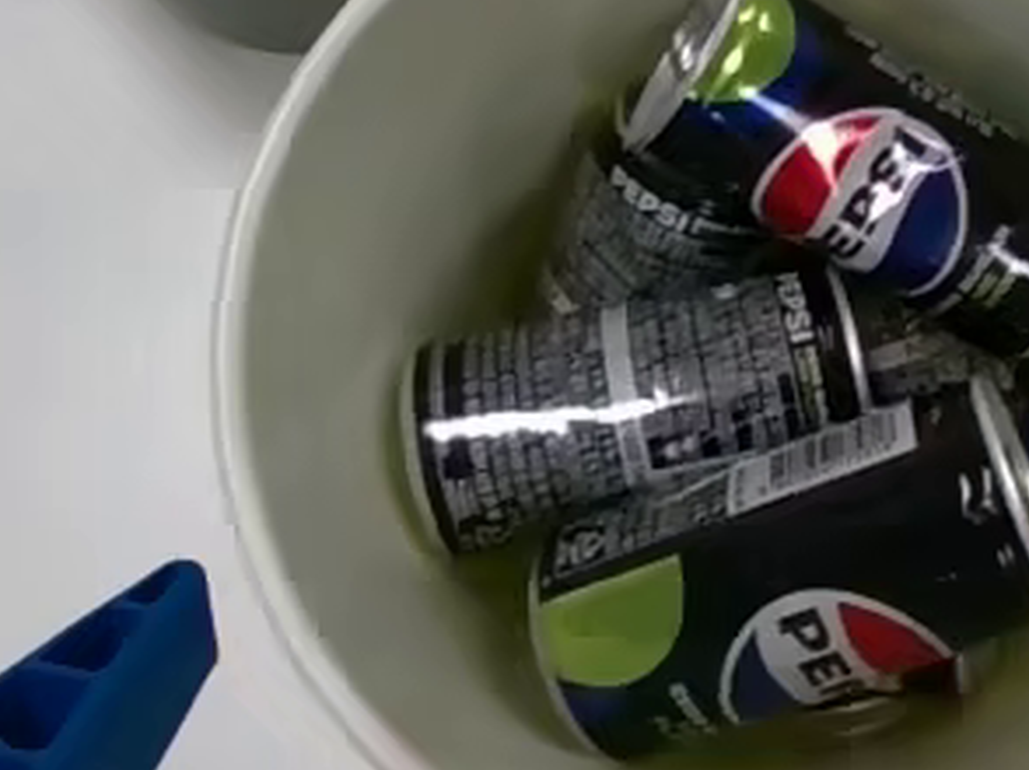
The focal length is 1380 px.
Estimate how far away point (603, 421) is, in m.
0.304
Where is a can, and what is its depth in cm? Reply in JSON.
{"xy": [876, 551], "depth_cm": 27.3}
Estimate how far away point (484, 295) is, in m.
0.358
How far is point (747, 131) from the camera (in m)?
0.301
